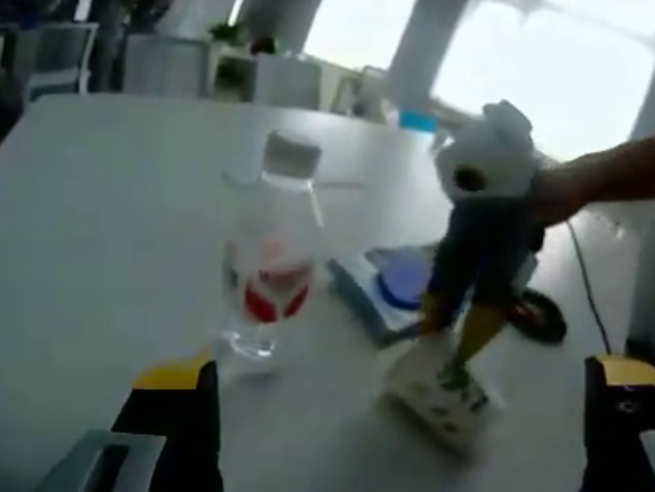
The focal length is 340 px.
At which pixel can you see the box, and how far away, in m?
(439, 406), 0.213 m

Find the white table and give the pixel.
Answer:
(90,194)

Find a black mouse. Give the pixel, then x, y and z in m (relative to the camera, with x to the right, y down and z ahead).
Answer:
(542, 316), at (0.299, 0.107, 0.407)

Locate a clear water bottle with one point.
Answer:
(269, 250)

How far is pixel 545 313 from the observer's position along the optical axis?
0.412 m

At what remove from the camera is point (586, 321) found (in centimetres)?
43.2

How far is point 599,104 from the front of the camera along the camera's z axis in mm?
1681

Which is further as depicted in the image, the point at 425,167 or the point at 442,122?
the point at 442,122

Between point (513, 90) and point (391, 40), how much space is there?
1437mm

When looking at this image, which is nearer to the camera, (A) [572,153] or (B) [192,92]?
(B) [192,92]

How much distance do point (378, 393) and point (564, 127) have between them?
2560mm

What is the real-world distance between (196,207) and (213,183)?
0.267 feet

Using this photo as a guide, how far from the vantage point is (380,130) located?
1239 millimetres

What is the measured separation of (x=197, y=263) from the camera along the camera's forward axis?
0.341 m

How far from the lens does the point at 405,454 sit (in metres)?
0.216

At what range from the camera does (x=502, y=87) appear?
2255mm

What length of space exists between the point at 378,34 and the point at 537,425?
3.724m

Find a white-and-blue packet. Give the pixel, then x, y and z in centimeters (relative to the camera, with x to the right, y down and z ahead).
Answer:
(391, 279), at (7.4, 4.0, 39.1)

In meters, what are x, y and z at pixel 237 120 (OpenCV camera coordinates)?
(-0.241, -0.312, 0.816)

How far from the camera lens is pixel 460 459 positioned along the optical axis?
215 mm

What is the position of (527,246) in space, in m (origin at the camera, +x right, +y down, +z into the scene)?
(0.154, 0.002, 0.231)
